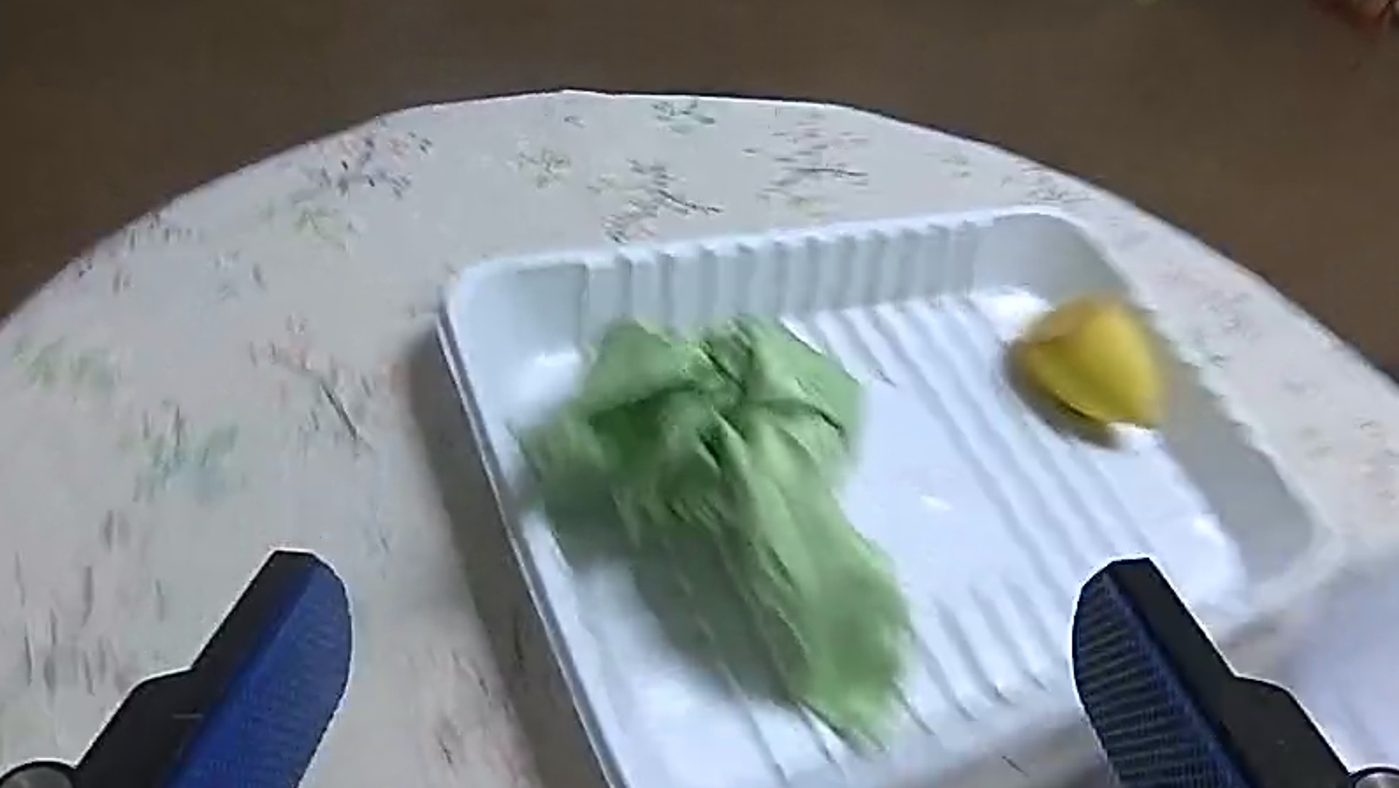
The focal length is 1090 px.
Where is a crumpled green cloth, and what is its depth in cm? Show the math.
Position in the image: (733, 498)
Endpoints: (581, 367), (913, 628)
Apparent size = √((913 − 581)² + (628 − 367)²) = 422 px
Physical size ≈ 11.6 cm
Distance from the camera = focal length × physical size / apparent size = 1090 × 11.6 / 422 = 30.0 cm
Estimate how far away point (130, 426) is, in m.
0.29
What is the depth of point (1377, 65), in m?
2.27
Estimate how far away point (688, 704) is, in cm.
27.8
